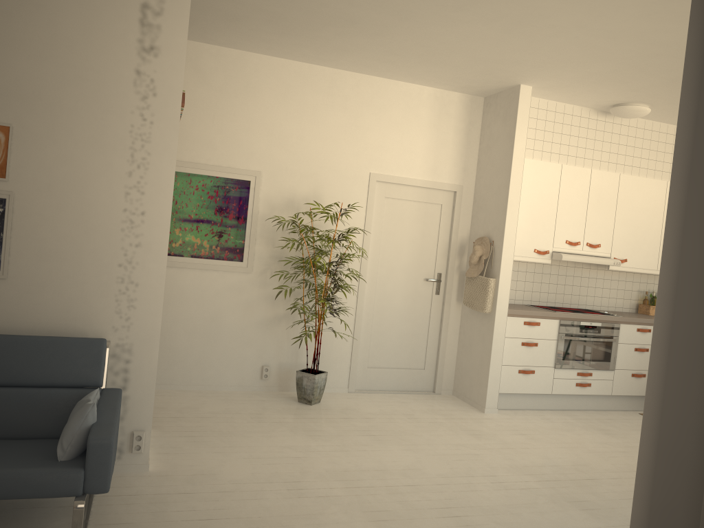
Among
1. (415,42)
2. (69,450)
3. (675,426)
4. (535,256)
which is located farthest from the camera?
(535,256)

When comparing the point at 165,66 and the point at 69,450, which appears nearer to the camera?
the point at 69,450

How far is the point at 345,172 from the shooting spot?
5.49 metres

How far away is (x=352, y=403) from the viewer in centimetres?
526

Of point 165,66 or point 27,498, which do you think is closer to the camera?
point 27,498

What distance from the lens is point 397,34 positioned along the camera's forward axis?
4353mm

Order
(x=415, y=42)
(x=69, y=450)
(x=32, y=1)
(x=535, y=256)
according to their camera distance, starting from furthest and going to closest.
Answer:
1. (x=535, y=256)
2. (x=415, y=42)
3. (x=32, y=1)
4. (x=69, y=450)

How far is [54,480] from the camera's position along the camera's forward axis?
238 centimetres

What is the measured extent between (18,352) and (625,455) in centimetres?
415

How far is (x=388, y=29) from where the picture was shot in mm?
4272

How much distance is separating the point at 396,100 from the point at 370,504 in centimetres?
364

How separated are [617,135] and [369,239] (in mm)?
2687

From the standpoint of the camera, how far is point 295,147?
5.33m

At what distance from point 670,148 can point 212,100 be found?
455 cm

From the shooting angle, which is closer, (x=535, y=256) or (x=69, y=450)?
(x=69, y=450)

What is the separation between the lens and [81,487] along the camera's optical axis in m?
2.41

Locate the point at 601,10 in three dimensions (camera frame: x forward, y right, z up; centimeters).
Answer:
(360, 147, 147)

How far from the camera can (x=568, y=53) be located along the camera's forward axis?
4.41m

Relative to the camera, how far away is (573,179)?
585cm

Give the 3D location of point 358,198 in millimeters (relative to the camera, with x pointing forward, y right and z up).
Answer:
(5542, 59, 556)

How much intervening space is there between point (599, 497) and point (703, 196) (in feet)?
12.5

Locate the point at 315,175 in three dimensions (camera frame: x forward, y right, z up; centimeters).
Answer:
(540, -33, 74)

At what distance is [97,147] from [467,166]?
3615 millimetres
